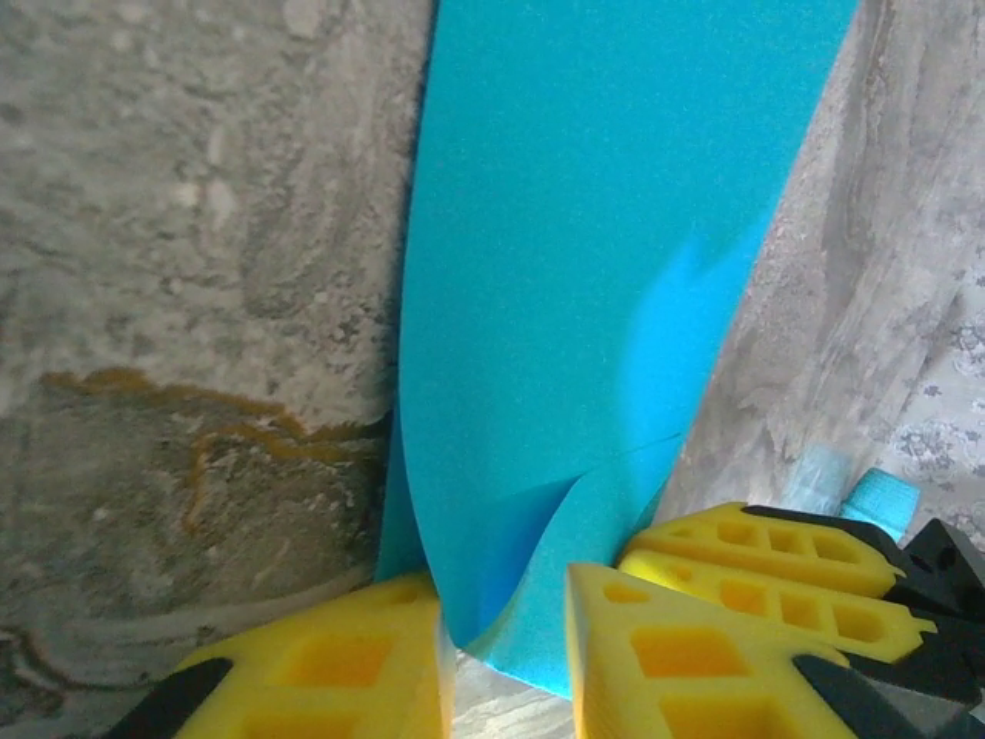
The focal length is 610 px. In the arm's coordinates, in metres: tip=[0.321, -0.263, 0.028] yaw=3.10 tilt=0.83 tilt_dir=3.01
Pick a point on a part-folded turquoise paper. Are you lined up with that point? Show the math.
Part-folded turquoise paper: pixel (607, 147)
Going straight down, the gripper lands at: (477, 574)
Error right in the image ≈ 0.028 m
Error up in the image ≈ 0.061 m
Image right, in the arm's axes = (cos(yaw), sin(yaw)) = (cos(3.10), sin(3.10)) = (-0.999, 0.042)
Image up, in the arm's axes = (-sin(yaw), cos(yaw)) = (-0.042, -0.999)
Move = error right * image right + error up * image up = 0.028 * (-0.999, 0.042) + 0.061 * (-0.042, -0.999) = (-0.031, -0.060) m
Goal = tip + move = (0.321, -0.263) + (-0.031, -0.060) = (0.290, -0.323) m
Distance to move = sqrt((-0.031)^2 + (-0.060)^2) = 0.068 m
Lined up (within 0.02 m)? 0.068 >= 0.02, so no
